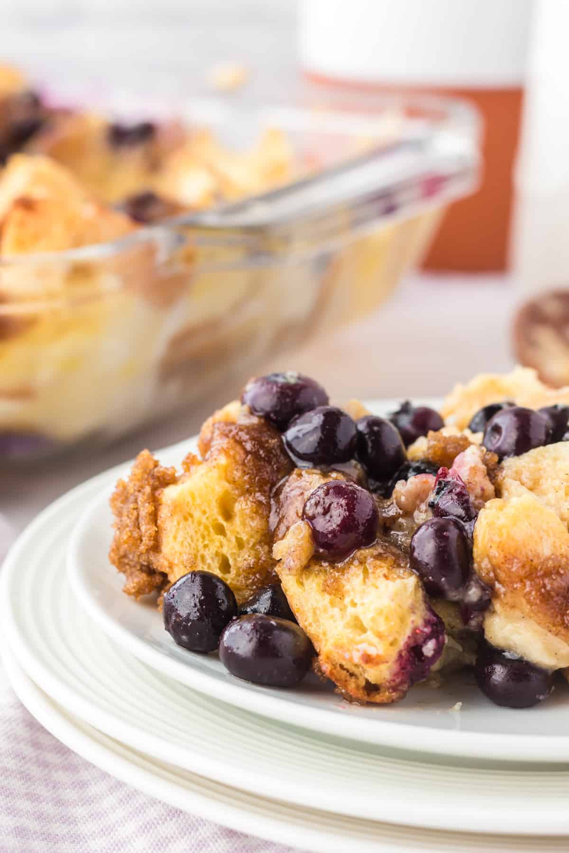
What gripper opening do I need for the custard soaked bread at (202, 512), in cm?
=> Roughly 3.0 centimeters.
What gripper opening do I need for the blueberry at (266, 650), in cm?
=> Roughly 1.5 centimeters.
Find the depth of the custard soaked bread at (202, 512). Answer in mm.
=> About 267 millimeters from the camera.
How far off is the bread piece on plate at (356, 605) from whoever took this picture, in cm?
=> About 24.4 centimeters from the camera.
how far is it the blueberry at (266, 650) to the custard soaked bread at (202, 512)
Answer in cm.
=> Estimated: 3.4 centimeters.
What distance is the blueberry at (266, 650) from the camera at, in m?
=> It's roughly 0.242 meters from the lens.
